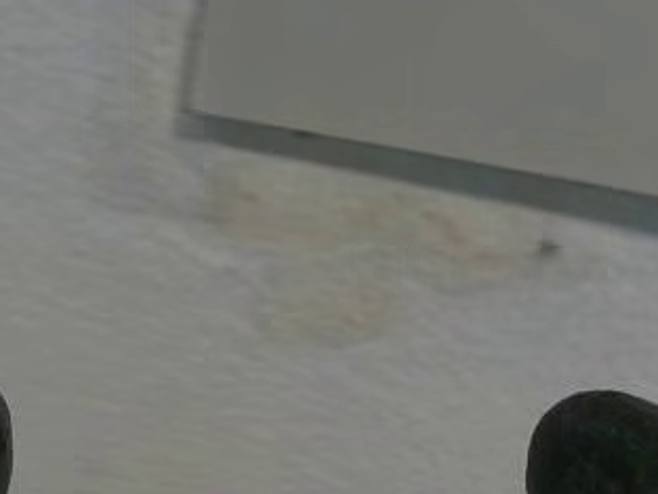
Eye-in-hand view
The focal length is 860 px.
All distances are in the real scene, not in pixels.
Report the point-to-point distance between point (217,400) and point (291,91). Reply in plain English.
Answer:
A straight line from point (217,400) to point (291,91) would be 3.5 inches long.
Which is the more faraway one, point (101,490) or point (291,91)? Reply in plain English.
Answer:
Measured from the camera, the farther of point (101,490) and point (291,91) is point (101,490).
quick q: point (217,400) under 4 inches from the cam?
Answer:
no
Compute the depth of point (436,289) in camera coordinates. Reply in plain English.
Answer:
From the lens, point (436,289) is about 8.6 inches away.
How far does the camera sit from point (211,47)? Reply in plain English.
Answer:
From the viewpoint of this photo, point (211,47) is 7.2 inches away.
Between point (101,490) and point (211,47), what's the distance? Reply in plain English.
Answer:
The segment joining point (101,490) and point (211,47) has a length of 5.4 inches.
